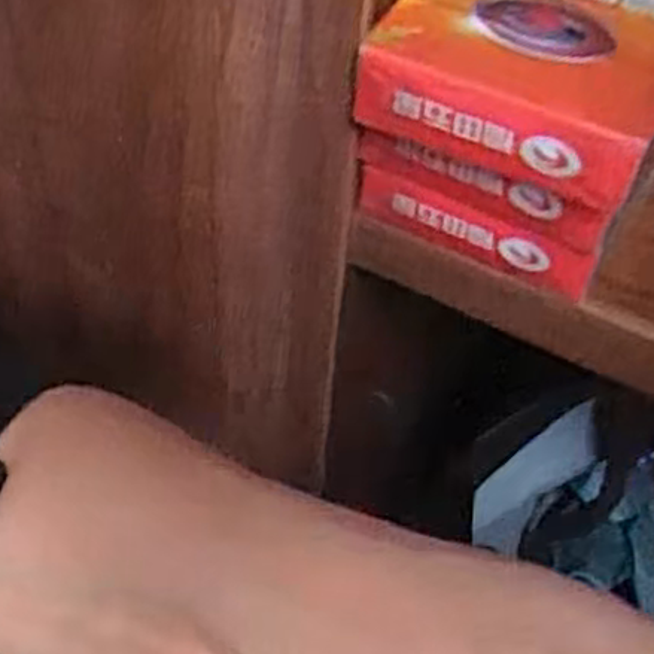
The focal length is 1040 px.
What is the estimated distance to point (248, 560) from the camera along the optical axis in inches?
7.65

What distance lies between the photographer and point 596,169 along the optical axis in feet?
0.69

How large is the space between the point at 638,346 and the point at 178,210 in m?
0.11

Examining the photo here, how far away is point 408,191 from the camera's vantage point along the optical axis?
0.841 ft

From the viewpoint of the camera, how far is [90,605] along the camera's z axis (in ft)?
0.68

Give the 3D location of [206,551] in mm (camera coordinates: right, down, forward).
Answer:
(-23, 43, 197)

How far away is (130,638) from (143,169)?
0.11 m

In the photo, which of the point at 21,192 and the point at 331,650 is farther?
the point at 21,192

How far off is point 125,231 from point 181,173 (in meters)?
0.03

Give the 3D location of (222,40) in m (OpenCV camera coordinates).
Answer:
(-0.021, -0.055, 0.211)

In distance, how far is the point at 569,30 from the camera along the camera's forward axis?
0.751 ft

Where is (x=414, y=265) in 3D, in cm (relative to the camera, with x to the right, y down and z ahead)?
(2.2, -1.5, 27.6)

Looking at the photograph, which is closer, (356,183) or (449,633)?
(449,633)

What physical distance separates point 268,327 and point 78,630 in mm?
110

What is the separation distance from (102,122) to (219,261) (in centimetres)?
4.7

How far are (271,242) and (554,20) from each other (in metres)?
0.08

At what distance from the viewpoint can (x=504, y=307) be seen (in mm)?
267

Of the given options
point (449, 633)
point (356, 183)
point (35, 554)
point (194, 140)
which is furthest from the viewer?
point (356, 183)

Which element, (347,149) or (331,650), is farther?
(347,149)

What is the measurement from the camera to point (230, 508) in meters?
0.20

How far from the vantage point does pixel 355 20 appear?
0.708 ft

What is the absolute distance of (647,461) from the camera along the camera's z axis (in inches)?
18.27

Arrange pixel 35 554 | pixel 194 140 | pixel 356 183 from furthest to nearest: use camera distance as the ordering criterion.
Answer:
pixel 356 183 > pixel 194 140 > pixel 35 554
